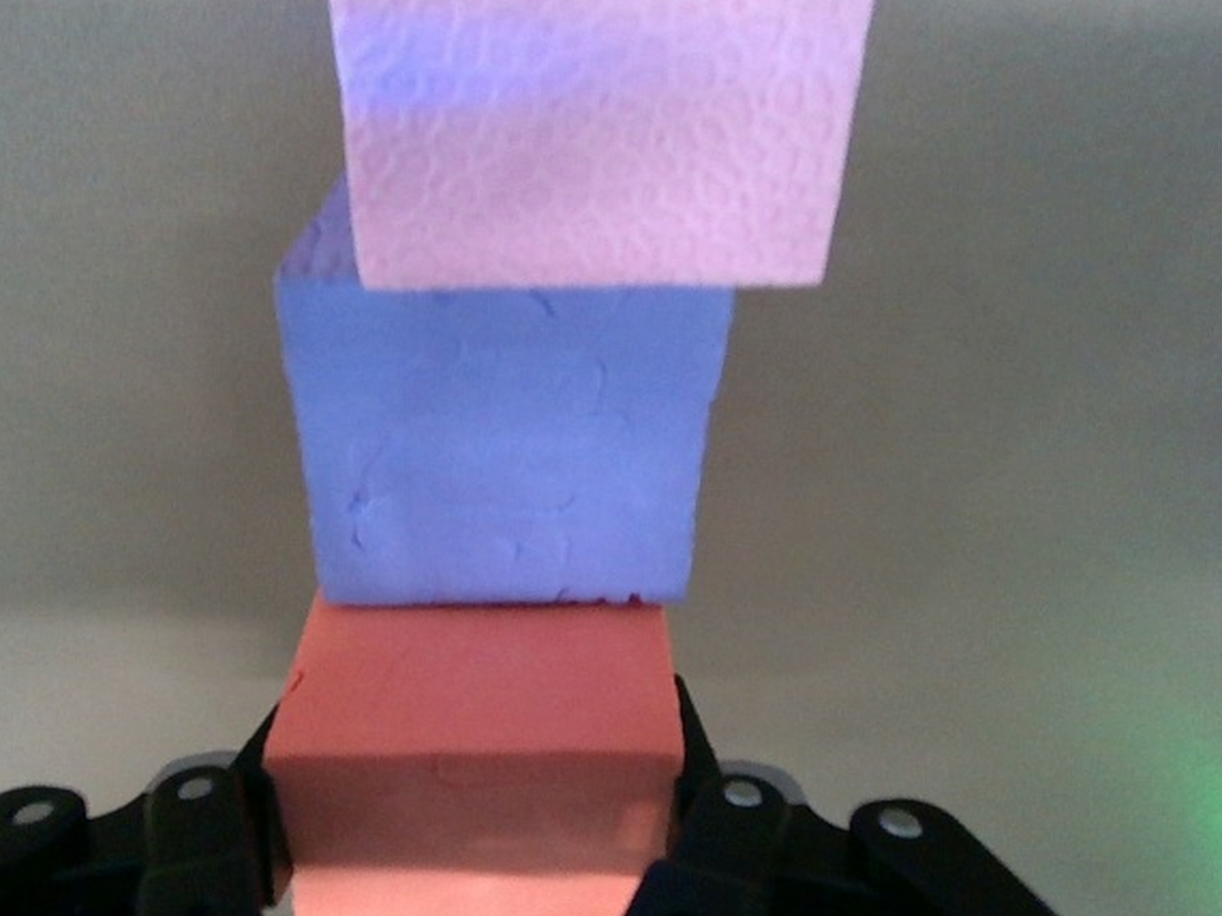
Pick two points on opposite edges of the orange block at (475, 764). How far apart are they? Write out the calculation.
Physical size ≈ 6.0 cm
Endpoints: (266, 764), (681, 764)
Apparent size = 681 − 266 = 415 px
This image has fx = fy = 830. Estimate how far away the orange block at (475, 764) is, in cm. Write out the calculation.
Distance = focal length × physical size ÷ apparent size = 830 × 6.0 ÷ 415 = 12.0 cm
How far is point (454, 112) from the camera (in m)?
0.10
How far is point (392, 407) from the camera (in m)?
0.12
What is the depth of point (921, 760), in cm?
25.3
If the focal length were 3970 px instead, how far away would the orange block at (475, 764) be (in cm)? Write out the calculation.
Distance = focal length × physical size ÷ apparent size = 3970 × 6.0 ÷ 415 = 57.4 cm
